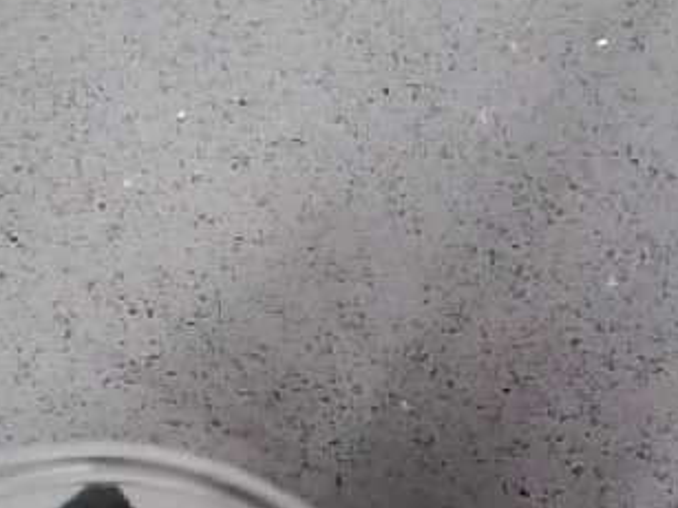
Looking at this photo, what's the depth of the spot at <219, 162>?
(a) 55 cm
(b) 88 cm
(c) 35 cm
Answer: c
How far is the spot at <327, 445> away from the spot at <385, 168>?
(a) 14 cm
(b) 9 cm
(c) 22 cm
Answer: b
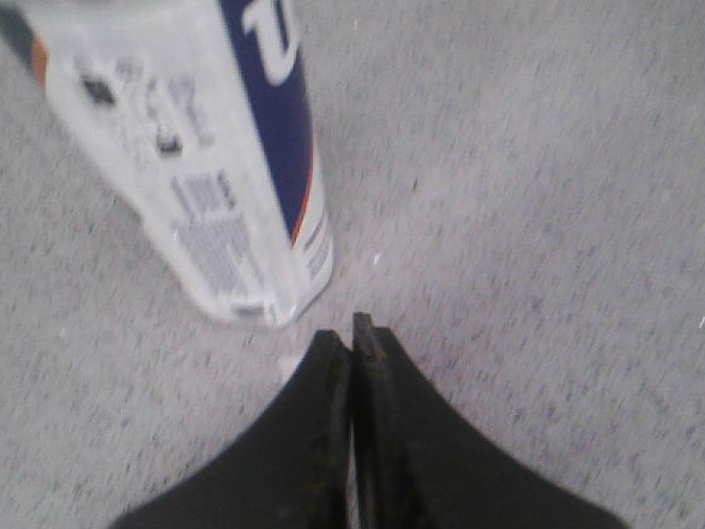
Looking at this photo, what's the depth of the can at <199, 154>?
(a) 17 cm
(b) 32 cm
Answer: a
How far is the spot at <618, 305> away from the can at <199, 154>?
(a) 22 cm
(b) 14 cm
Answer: a
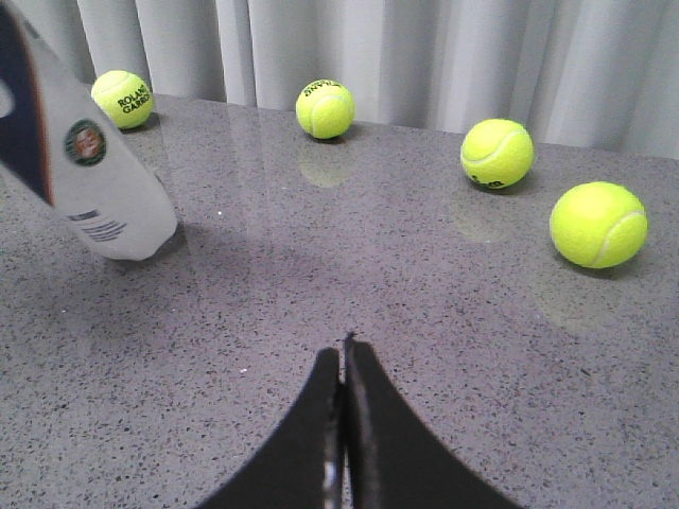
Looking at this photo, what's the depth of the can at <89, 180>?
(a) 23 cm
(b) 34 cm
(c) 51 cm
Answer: b
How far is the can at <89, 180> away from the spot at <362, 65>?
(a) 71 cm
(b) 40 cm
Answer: b
